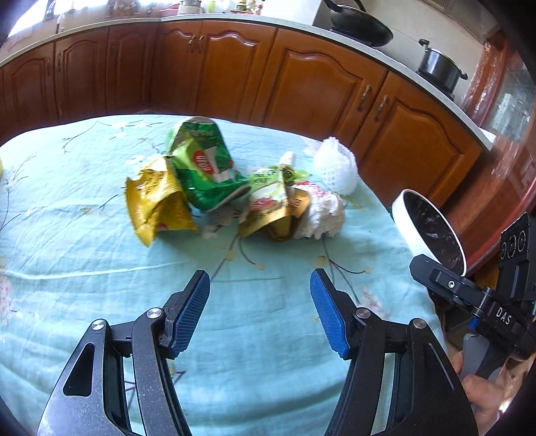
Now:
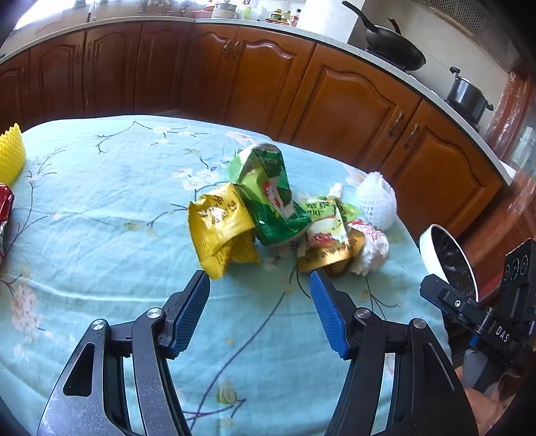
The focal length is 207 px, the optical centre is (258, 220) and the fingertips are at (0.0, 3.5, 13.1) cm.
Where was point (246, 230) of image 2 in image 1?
[171, 194]
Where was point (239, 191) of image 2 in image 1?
[169, 162]
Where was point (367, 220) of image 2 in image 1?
[326, 186]
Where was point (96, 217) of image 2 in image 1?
[58, 208]
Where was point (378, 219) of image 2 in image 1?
[336, 184]
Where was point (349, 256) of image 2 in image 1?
[287, 214]
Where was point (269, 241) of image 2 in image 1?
[204, 208]
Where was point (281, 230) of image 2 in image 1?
[213, 194]
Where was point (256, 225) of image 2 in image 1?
[185, 191]
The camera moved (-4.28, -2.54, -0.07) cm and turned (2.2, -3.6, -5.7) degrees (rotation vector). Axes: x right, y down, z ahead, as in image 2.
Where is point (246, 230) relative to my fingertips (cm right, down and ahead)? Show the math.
In image 1: (171, 194)
Lens distortion: too large to triangulate
Estimated depth ≈ 14.4 cm
Right of the camera = (x − centre x) × depth ÷ focal length = (246 − 258) × 14.4 ÷ 207 = -0.8 cm
Down from the camera = (y − centre y) × depth ÷ focal length = (230 − 220) × 14.4 ÷ 207 = 0.7 cm
Offset = (right, down, depth) − fingertips = (-0.8, 0.7, 14.4) − (0.0, 3.5, 13.1) = (-0.8, -2.8, 1.3) cm
Would the fingertips close on that exact spot? no
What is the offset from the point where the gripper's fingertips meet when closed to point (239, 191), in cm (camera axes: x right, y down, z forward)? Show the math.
In image 1: (169, 162)
Lens distortion: too large to triangulate
Estimated depth ≈ 16.3 cm
Right of the camera = (x − centre x) × depth ÷ focal length = (239 − 258) × 16.3 ÷ 207 = -1.5 cm
Down from the camera = (y − centre y) × depth ÷ focal length = (191 − 220) × 16.3 ÷ 207 = -2.3 cm
Offset = (right, down, depth) − fingertips = (-1.5, -2.3, 16.3) − (0.0, 3.5, 13.1) = (-1.5, -5.8, 3.2) cm
Would the fingertips close on that exact spot? no
